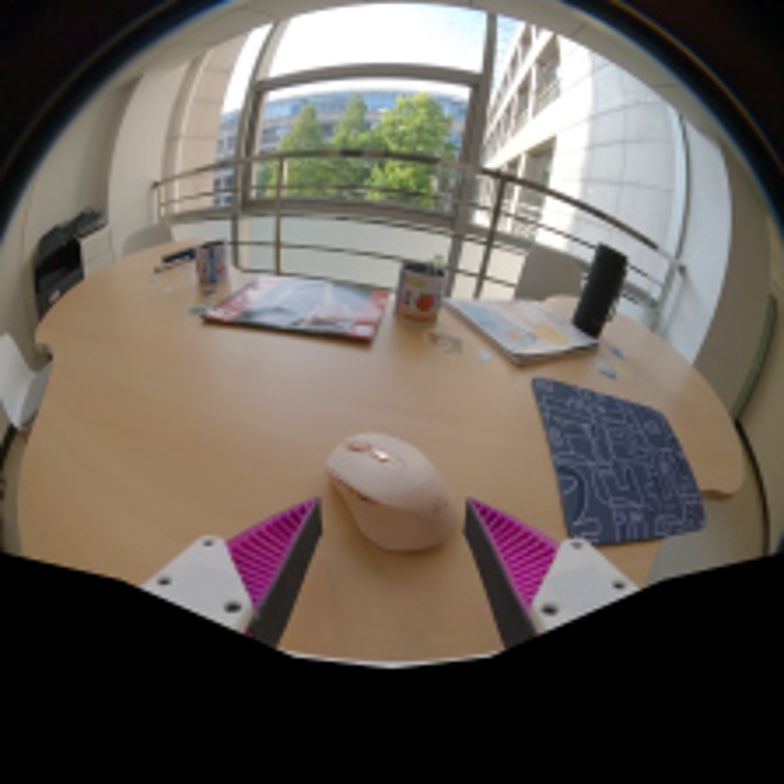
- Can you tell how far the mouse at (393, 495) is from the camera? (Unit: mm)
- 191 mm
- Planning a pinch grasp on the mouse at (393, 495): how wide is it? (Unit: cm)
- 6.4 cm
